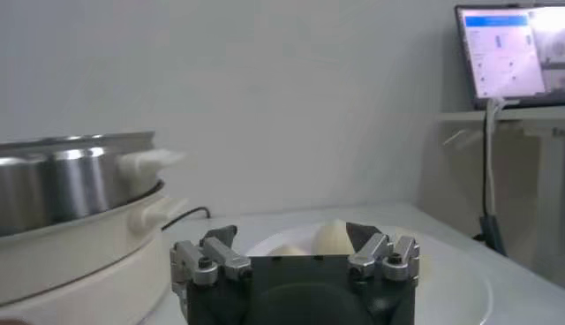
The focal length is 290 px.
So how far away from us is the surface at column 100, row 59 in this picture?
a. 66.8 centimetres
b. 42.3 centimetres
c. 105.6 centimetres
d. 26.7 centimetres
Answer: a
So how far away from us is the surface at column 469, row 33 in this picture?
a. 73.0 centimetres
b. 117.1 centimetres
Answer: a
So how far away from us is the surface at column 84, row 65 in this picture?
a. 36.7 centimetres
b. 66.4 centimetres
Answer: b
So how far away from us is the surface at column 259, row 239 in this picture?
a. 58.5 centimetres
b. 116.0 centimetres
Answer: a
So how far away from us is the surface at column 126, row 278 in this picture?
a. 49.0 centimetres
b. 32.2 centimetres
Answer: b
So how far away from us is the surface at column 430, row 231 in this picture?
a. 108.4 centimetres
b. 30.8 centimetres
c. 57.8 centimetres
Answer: c
